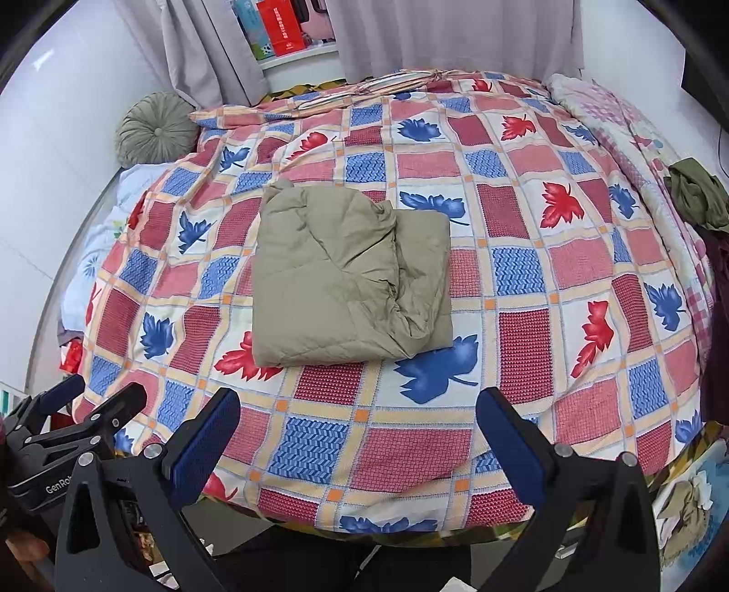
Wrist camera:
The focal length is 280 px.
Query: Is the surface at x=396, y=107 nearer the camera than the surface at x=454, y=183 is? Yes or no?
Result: no
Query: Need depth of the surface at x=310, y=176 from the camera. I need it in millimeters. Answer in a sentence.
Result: The camera is 606mm from the surface at x=310, y=176.
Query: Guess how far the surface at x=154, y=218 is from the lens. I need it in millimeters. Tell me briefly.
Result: Roughly 589mm from the viewpoint.
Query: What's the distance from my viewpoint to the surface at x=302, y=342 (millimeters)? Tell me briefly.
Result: 341mm.
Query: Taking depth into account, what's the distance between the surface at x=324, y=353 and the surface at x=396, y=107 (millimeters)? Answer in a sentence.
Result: It comes to 749mm.
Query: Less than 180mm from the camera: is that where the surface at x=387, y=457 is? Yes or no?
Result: no
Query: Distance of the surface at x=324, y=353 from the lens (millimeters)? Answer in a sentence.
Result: The depth is 336mm.
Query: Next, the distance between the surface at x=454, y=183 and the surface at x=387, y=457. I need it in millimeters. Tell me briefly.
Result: roughly 546mm
